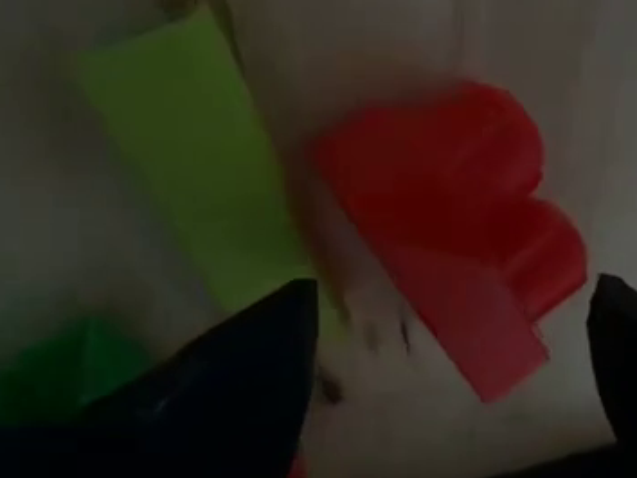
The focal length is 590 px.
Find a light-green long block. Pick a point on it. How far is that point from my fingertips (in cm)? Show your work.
Where the fingertips would meet: at (456, 303), depth ≈ 10.9 cm
Light-green long block: at (186, 148), depth ≈ 10.1 cm
Forward = object depth - fingertip depth = 10.1 - 10.9 = -0.8 cm
Right of the fingertips ≈ -4.7 cm
Down from the fingertips ≈ -2.8 cm
Total distance = sqrt(forward^2 + right^2 + down^2) = sqrt((-0.8)^2 + (-4.7)^2 + (-2.8)^2) = 5.5 cm
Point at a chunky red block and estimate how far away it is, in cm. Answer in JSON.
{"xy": [447, 229], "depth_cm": 10.8}
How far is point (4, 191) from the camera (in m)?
0.112
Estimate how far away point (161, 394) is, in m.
0.063
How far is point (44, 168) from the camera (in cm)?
11.2
